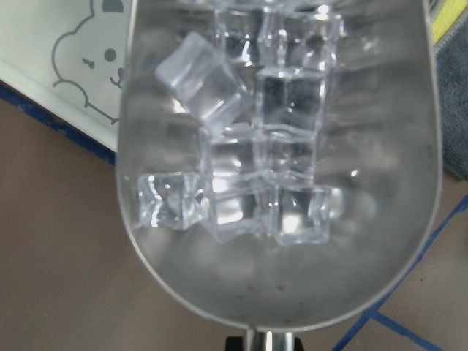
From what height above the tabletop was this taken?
28.0 centimeters

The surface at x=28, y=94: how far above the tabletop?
1.5 centimeters

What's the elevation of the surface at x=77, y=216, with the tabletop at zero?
0.0 centimeters

